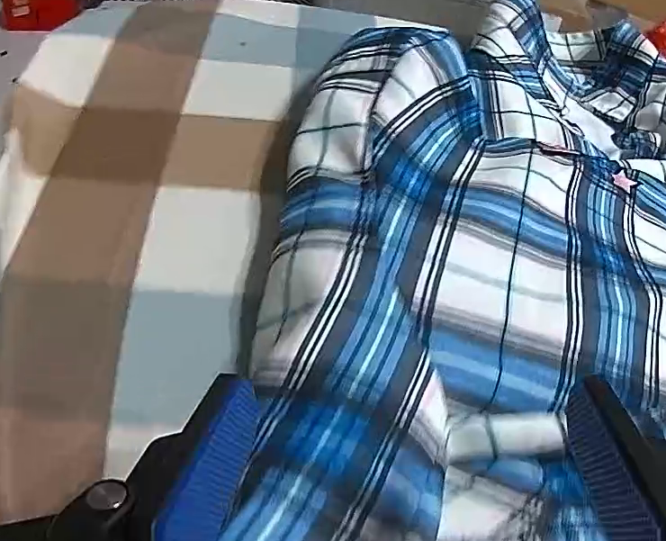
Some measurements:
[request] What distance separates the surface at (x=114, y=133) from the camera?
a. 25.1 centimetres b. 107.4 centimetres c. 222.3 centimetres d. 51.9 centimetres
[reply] a. 25.1 centimetres
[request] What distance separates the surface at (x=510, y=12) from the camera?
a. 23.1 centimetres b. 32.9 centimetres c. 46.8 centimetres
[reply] b. 32.9 centimetres
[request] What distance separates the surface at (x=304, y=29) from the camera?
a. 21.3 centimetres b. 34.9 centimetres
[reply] b. 34.9 centimetres
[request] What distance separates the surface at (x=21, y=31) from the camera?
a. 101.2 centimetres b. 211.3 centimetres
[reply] a. 101.2 centimetres
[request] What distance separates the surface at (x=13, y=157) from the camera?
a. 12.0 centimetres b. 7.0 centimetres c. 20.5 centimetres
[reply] c. 20.5 centimetres
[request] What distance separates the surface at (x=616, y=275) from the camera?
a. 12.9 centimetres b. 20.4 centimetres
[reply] b. 20.4 centimetres
